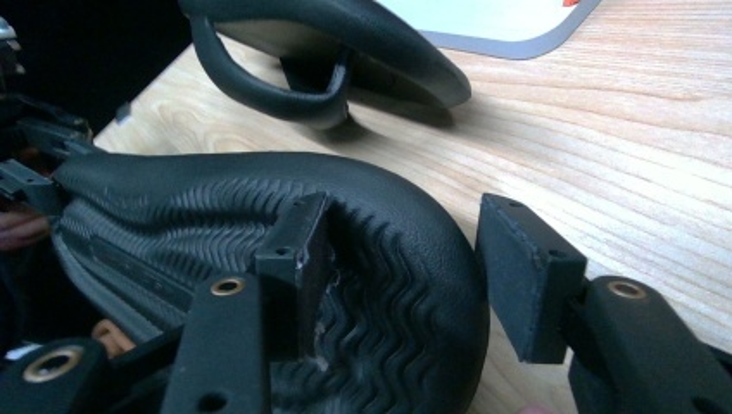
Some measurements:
which nearer the surface at x=240, y=147 or the cushion at x=216, y=214: the cushion at x=216, y=214
the surface at x=213, y=104 to the surface at x=663, y=147 depth separation: 23.1 centimeters
the surface at x=126, y=199 depth value: 17.4 centimeters
distance between the surface at x=496, y=218 and the cushion at x=216, y=214: 10.1 centimeters
the surface at x=190, y=150 camera range: 34.2 centimeters
